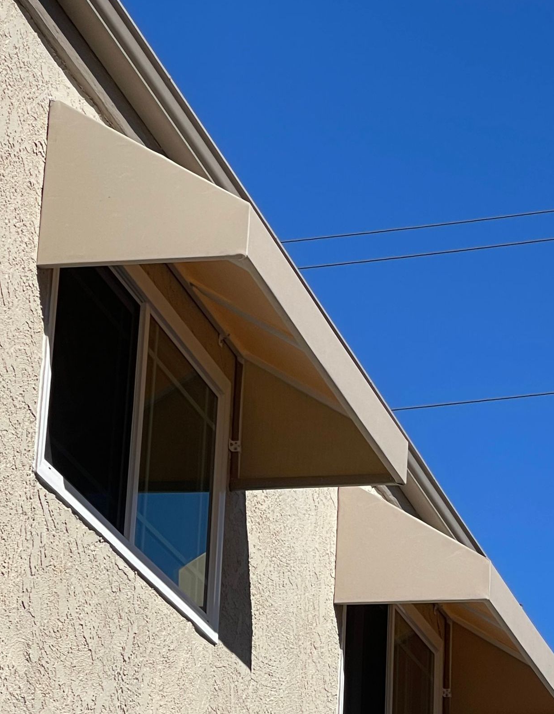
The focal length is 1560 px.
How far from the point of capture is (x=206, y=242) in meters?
6.10

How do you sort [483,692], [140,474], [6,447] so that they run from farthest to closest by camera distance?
[483,692] → [140,474] → [6,447]

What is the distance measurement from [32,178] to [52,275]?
39cm

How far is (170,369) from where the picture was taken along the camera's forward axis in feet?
24.0

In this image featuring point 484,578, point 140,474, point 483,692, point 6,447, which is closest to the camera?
point 6,447

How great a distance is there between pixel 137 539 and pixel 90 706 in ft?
3.11

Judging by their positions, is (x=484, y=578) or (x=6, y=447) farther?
(x=484, y=578)

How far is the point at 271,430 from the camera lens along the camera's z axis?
788cm

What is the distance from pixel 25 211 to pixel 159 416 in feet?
4.56

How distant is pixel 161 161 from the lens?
20.6ft

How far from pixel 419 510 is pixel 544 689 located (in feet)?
5.21

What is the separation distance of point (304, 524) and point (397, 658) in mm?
1874

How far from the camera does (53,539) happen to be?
234 inches

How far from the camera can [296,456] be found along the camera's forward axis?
7819 mm

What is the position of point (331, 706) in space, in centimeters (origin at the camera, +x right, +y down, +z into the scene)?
(32, 203, 905)

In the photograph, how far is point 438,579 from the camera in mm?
9396

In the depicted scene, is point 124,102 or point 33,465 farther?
point 124,102

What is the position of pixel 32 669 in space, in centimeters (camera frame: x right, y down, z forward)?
(-89, 114, 569)

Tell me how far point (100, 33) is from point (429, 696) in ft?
20.2

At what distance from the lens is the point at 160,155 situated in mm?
6503

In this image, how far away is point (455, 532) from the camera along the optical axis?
11.3 meters

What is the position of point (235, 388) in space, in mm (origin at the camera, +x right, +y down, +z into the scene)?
(-212, 163, 8032)

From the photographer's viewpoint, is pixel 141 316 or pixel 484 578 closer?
pixel 141 316
